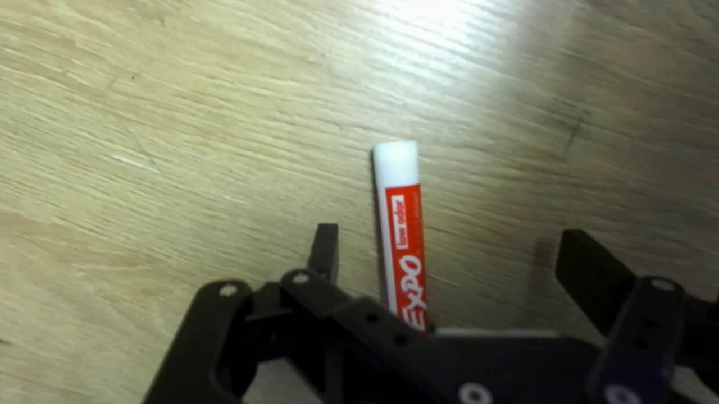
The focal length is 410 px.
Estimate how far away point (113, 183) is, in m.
0.186
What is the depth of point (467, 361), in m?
0.078
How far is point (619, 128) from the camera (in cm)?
17.0
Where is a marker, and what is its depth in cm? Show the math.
Pixel: (395, 155)
Edge pixels: (382, 238), (422, 235)
Apparent span = √((422 - 382)² + (238 - 235)²) = 40 px
Physical span ≈ 1.7 cm
Distance = focal length · physical span / apparent span = 410 · 1.7 / 40 = 17.4 cm
